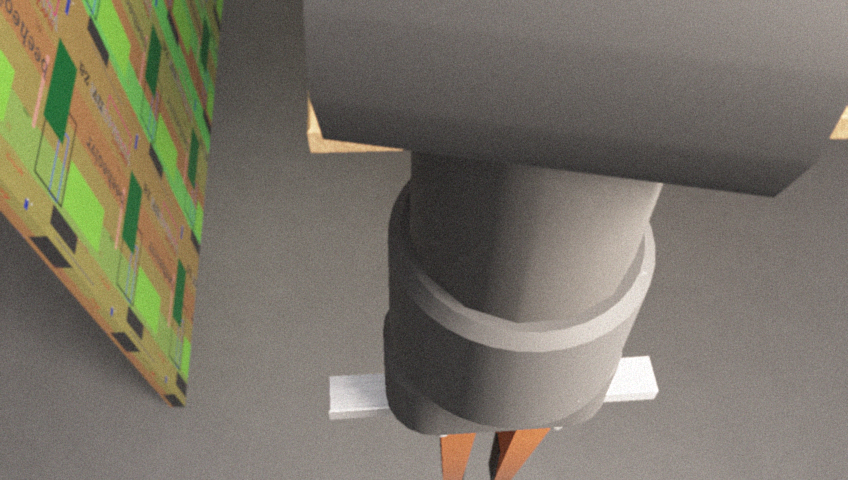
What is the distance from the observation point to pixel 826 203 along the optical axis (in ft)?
4.302

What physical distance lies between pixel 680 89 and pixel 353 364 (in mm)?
1088

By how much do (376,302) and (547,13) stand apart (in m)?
1.121

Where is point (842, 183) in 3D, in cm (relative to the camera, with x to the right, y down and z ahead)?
(66.9, -9.0, 132.9)

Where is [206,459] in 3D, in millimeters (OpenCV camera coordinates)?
(-290, 292, 1108)

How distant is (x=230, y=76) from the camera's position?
4.628 ft

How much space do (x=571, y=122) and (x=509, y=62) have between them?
0.013 m

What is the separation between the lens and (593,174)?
0.139 meters

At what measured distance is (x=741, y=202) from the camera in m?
1.310

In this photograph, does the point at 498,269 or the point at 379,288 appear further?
the point at 379,288

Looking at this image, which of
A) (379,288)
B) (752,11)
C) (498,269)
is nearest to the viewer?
(752,11)

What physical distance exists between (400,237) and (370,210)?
1.106m

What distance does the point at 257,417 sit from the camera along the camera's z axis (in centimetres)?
113.5

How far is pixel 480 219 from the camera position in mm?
153

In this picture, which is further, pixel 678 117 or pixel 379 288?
pixel 379 288

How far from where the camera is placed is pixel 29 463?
3.613ft

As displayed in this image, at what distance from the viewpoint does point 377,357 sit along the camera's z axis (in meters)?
1.179

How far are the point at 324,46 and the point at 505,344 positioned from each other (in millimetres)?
84

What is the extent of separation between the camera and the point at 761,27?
0.105 meters

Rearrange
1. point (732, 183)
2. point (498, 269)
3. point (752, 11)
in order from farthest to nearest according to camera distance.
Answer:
point (498, 269), point (732, 183), point (752, 11)

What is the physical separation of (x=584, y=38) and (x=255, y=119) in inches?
51.48

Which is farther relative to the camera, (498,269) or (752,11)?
(498,269)

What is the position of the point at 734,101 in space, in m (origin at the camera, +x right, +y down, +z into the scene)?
(0.042, -0.019, 0.112)
